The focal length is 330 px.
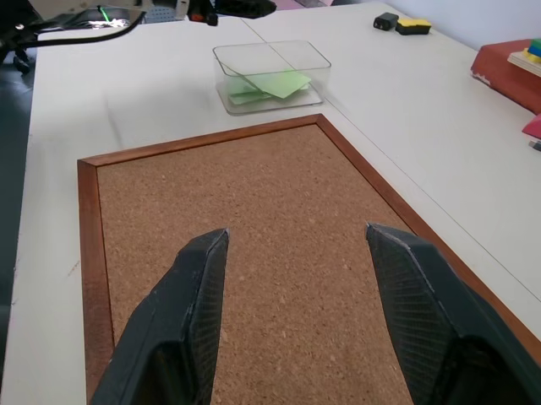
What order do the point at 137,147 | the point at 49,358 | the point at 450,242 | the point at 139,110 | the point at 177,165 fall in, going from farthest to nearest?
1. the point at 139,110
2. the point at 137,147
3. the point at 177,165
4. the point at 450,242
5. the point at 49,358

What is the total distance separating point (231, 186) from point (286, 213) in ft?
0.21

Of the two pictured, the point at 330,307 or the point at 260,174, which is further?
the point at 260,174

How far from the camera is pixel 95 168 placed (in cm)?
34.5

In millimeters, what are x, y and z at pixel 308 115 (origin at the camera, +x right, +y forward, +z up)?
(57, 450, 120)

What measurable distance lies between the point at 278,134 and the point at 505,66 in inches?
15.79

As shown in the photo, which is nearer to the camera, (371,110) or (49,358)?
(49,358)

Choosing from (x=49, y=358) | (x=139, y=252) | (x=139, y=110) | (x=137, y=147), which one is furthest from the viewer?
(x=139, y=110)

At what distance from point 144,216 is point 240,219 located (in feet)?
0.29

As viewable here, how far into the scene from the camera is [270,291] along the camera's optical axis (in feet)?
0.83

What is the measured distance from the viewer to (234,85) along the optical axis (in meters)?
0.43

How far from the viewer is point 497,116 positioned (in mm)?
481

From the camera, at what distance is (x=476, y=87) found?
0.55m

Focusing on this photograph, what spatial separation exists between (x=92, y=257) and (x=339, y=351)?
204 mm

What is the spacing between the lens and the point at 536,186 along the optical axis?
37.3cm

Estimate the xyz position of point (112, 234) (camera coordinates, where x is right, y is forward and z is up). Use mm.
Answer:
(-133, 285, -28)

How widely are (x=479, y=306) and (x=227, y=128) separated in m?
0.39

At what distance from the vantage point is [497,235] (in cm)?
31.7

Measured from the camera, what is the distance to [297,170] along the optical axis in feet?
1.17

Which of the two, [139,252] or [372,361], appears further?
[139,252]

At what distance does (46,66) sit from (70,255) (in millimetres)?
396

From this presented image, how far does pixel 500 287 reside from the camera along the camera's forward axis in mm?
277

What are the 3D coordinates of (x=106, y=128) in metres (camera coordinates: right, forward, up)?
(-0.197, 0.408, 0.092)
